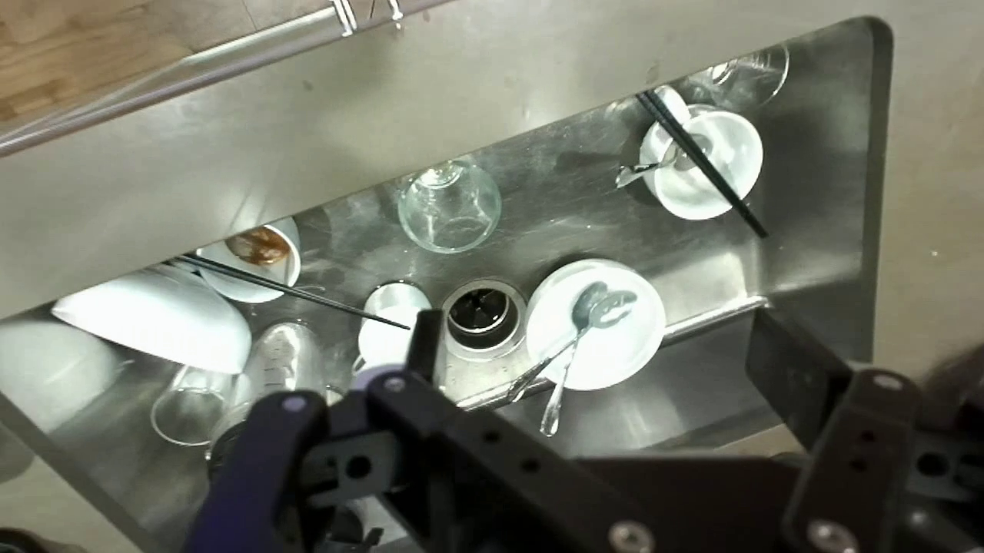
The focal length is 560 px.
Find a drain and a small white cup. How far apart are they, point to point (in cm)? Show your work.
Drain: at (483, 306), depth: about 70.3 cm
Small white cup: at (397, 300), depth: about 62.3 cm
Offset in the image plane: about 9.3 cm
Depth offset = 70.3 - 62.3 = 8.0 cm
Total distance = sqrt(offset in the image plane^2 + depth offset^2) = sqrt(9.3^2 + 8.0^2) = 12.3 cm
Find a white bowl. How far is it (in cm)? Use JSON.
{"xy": [155, 309], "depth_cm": 46.7}
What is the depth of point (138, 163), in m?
0.36
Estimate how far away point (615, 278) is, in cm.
65.5
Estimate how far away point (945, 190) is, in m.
0.47
